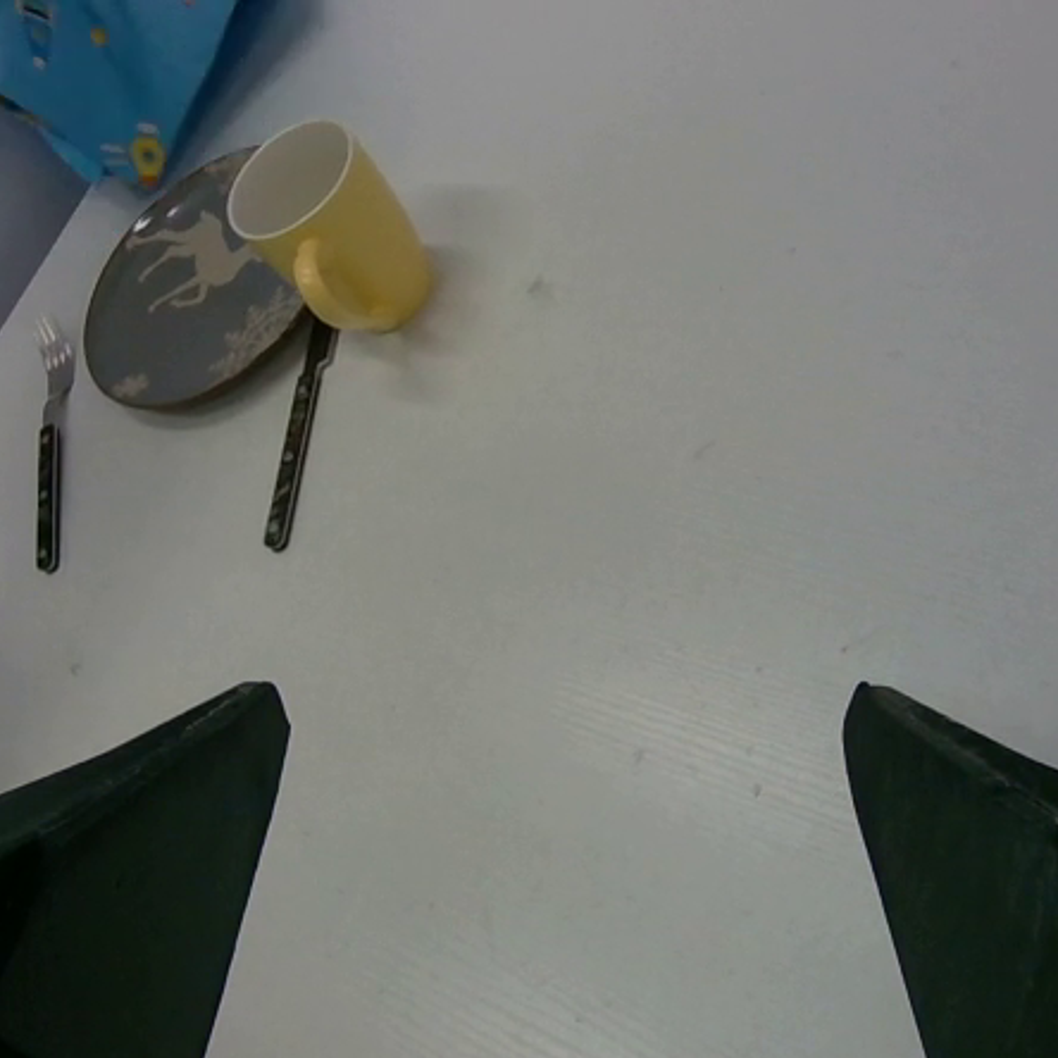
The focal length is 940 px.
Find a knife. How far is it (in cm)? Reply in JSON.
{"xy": [294, 458], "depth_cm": 54.7}
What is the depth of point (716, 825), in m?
0.376
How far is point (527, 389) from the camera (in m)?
0.504
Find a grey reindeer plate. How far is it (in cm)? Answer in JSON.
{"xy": [189, 308], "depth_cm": 64.0}
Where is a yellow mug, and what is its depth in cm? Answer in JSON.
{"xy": [310, 160], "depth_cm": 51.2}
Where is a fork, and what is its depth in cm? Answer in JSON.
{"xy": [55, 346], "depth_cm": 69.8}
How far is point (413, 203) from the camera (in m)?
0.601
